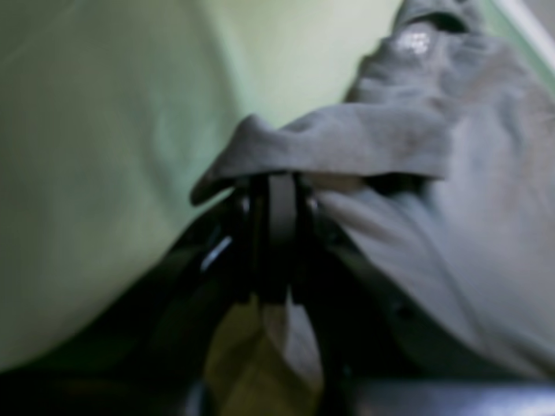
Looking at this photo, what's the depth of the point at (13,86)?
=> 20.0 cm
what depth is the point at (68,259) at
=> 19.0 cm
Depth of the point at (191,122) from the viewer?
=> 24.2 cm
